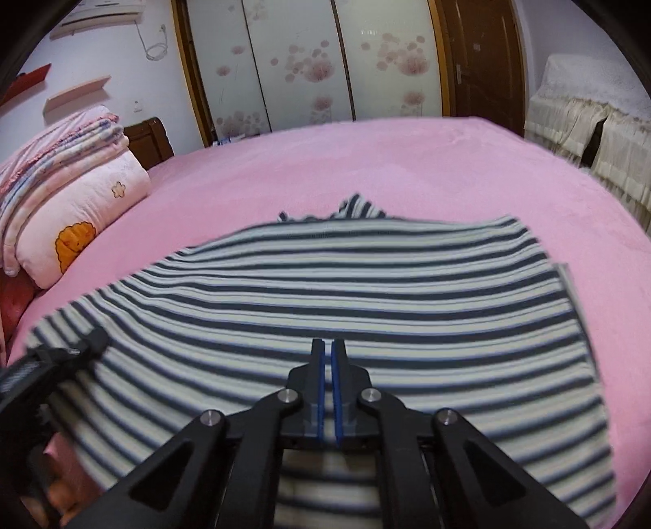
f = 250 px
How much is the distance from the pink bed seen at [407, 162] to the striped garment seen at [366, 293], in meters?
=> 0.375 meters.
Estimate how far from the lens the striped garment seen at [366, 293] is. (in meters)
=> 0.191 meters.
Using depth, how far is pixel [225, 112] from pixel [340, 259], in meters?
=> 2.296 meters.
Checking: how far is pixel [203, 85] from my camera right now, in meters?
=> 1.524 meters.
